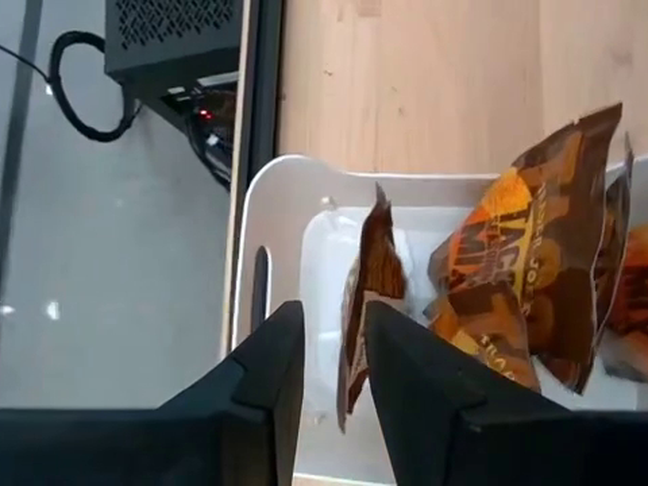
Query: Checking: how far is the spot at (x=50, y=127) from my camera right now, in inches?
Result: 52.8 inches
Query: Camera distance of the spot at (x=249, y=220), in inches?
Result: 7.7 inches
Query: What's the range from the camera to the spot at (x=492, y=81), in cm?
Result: 26.7 centimetres
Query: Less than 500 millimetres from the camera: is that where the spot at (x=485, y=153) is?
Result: Yep
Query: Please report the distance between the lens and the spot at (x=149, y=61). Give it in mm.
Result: 637 millimetres
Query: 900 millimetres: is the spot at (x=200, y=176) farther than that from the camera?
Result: Yep
